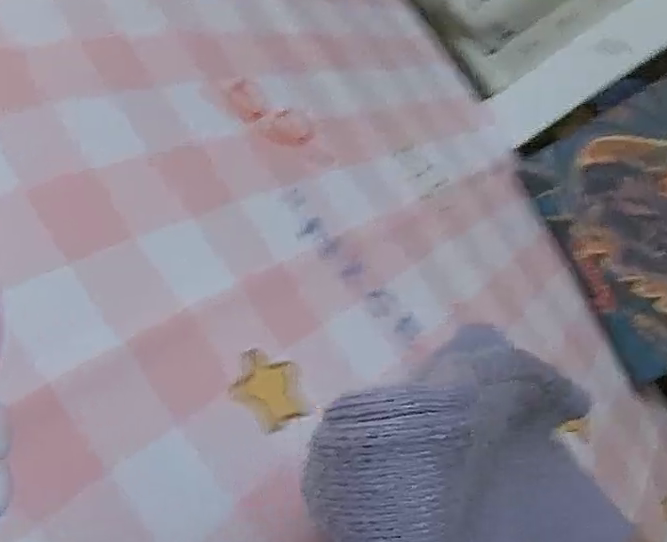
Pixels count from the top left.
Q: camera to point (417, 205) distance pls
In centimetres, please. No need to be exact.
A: Point (417, 205) lies at roughly 35 centimetres from the camera.
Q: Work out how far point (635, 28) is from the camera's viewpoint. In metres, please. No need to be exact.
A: Along the camera's viewing axis, point (635, 28) is 0.45 metres out.
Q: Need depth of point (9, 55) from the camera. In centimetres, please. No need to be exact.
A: Point (9, 55) sits 22 centimetres from the camera.
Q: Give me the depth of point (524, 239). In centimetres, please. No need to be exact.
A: Point (524, 239) appears at a camera distance of 44 centimetres.
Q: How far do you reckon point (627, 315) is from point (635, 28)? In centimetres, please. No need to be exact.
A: The estimated distance from point (635, 28) to point (627, 315) is 19 centimetres.
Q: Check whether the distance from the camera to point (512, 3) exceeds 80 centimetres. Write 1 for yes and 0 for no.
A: 0
